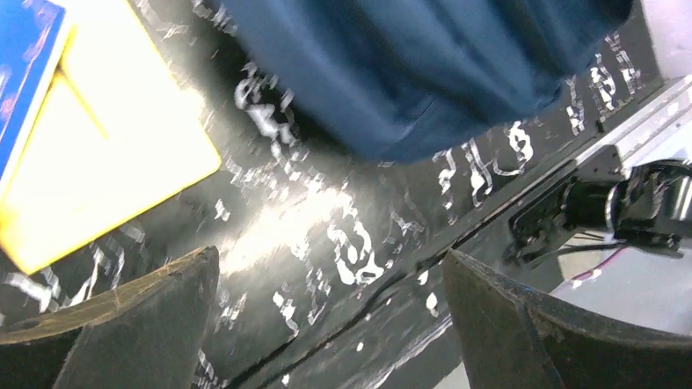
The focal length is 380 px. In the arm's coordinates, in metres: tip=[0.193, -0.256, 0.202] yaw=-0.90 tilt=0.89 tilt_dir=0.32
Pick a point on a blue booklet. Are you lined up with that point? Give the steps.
Blue booklet: pixel (4, 76)
Where the gripper would land if lowered vertically: (245, 219)
Error right in the picture ~ -0.149 m
Error up in the picture ~ 0.092 m
Picture right, in the arm's axes = (cos(yaw), sin(yaw)) = (cos(-0.90), sin(-0.90)) = (0.622, -0.783)
Picture up, in the arm's axes = (-sin(yaw), cos(yaw)) = (0.783, 0.622)
Move = error right * picture right + error up * picture up = -0.149 * (0.622, -0.783) + 0.092 * (0.783, 0.622) = (-0.021, 0.174) m
New position = tip + move = (0.193, -0.256) + (-0.021, 0.174) = (0.172, -0.082) m
Distance to move = sqrt((-0.021)**2 + 0.174**2) = 0.175 m
Lined up (within 0.02 m)? 0.175 >= 0.02, so no
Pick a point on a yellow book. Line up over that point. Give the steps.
Yellow book: pixel (110, 164)
Where the gripper would land if lowered vertically: (245, 219)
Error right in the picture ~ -0.097 m
Error up in the picture ~ 0.043 m
Picture right, in the arm's axes = (cos(yaw), sin(yaw)) = (cos(-0.90), sin(-0.90)) = (0.622, -0.783)
Picture up, in the arm's axes = (-sin(yaw), cos(yaw)) = (0.783, 0.622)
Move = error right * picture right + error up * picture up = -0.097 * (0.622, -0.783) + 0.043 * (0.783, 0.622) = (-0.027, 0.103) m
New position = tip + move = (0.193, -0.256) + (-0.027, 0.103) = (0.166, -0.153) m
Distance to move = sqrt((-0.027)**2 + 0.103**2) = 0.106 m
Lined up before moving (within 0.02 m)? 0.106 >= 0.02, so no
